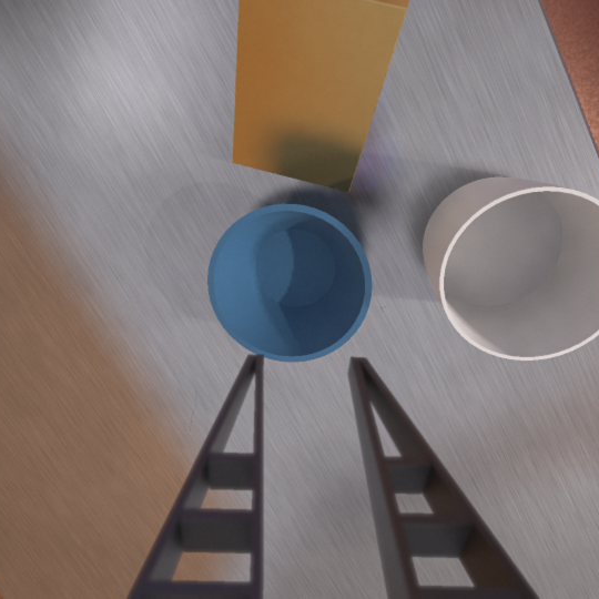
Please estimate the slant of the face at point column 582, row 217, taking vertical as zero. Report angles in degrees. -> 1
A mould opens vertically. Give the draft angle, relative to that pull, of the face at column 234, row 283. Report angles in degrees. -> 24
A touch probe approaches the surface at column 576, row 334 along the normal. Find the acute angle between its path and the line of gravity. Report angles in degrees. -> 90
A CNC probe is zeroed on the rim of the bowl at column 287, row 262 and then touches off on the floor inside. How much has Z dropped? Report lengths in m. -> 0.037
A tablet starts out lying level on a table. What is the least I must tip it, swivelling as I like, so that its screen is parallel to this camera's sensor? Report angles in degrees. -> 19
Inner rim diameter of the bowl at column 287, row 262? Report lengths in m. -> 0.081
